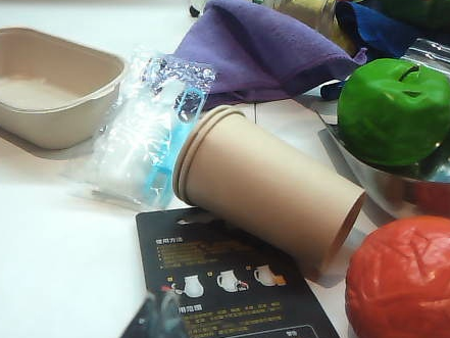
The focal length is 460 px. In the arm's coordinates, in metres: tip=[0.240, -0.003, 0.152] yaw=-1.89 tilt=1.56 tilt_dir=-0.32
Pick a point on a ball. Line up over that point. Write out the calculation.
Ball: pixel (437, 294)
Spot straight below the gripper: below the picture
Gap right in the picture ≈ 0.101 m
Gap up in the picture ≈ 0.066 m
Picture right, in the arm's axes = (cos(yaw), sin(yaw)) = (cos(-1.89), sin(-1.89)) = (-0.314, -0.949)
Picture up, in the arm's axes = (-sin(yaw), cos(yaw)) = (0.949, -0.314)
Move = gap right × picture right + gap up × picture up = 0.101 × (-0.314, -0.949) + 0.066 × (0.949, -0.314) = (0.031, -0.117) m
Target = tip + move = (0.240, -0.003) + (0.031, -0.117) = (0.271, -0.120) m
Distance to move = √(0.031² + (-0.117)²) = 0.121 m
Lined up before the move (within 0.02 m)? 0.121 ≥ 0.02, so no
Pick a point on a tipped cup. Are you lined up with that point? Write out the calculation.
Tipped cup: pixel (276, 187)
Spot straight below the gripper: below the picture
Gap right in the picture ≈ 0.047 m
Gap up in the picture ≈ 0.147 m
Picture right, in the arm's axes = (cos(yaw), sin(yaw)) = (cos(-1.89), sin(-1.89)) = (-0.314, -0.949)
Picture up, in the arm's axes = (-sin(yaw), cos(yaw)) = (0.949, -0.314)
Move = gap right × picture right + gap up × picture up = 0.047 × (-0.314, -0.949) + 0.147 × (0.949, -0.314) = (0.125, -0.091) m
Target = tip + move = (0.240, -0.003) + (0.125, -0.091) = (0.365, -0.094) m
Distance to move = √(0.125² + (-0.091)²) = 0.155 m
Lined up (within 0.02 m)? 0.155 ≥ 0.02, so no
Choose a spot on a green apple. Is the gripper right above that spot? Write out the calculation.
Green apple: pixel (393, 108)
Spot straight below the gripper: below the picture
Gap right in the picture ≈ 0.137 m
Gap up in the picture ≈ 0.224 m
Picture right, in the arm's axes = (cos(yaw), sin(yaw)) = (cos(-1.89), sin(-1.89)) = (-0.314, -0.949)
Picture up, in the arm's axes = (-sin(yaw), cos(yaw)) = (0.949, -0.314)
Move = gap right × picture right + gap up × picture up = 0.137 × (-0.314, -0.949) + 0.224 × (0.949, -0.314) = (0.170, -0.200) m
Target = tip + move = (0.240, -0.003) + (0.170, -0.200) = (0.410, -0.203) m
Distance to move = √(0.170² + (-0.200)²) = 0.262 m
Lined up (within 0.02 m)? 0.262 ≥ 0.02, so no
